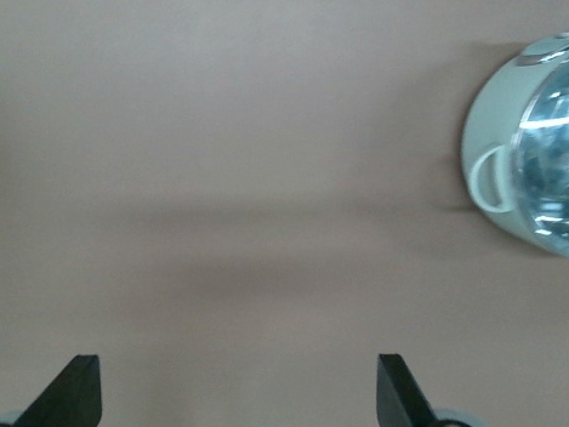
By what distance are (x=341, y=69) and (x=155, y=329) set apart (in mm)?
418

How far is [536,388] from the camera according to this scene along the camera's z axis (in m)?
0.698

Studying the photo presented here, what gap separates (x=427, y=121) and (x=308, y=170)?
6.37 inches

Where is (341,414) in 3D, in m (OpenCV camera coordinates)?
(0.081, 0.286, 0.688)

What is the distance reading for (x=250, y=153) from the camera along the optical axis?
1.932 feet

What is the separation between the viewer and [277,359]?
661 mm

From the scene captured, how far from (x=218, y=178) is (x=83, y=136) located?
0.176 m

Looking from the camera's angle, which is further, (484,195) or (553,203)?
(553,203)

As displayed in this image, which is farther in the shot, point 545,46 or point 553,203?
point 553,203

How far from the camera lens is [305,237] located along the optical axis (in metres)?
0.620

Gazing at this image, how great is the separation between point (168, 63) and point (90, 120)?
4.70 inches

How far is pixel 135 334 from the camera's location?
2.094ft

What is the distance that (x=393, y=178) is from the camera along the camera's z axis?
609mm

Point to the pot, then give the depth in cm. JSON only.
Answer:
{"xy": [568, 164], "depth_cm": 58.2}

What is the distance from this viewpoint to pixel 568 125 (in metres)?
0.571

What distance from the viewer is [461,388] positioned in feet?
2.262

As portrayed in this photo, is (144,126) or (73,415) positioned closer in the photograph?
(73,415)

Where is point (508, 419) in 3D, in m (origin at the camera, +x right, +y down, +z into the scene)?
(0.326, 0.298, 0.707)
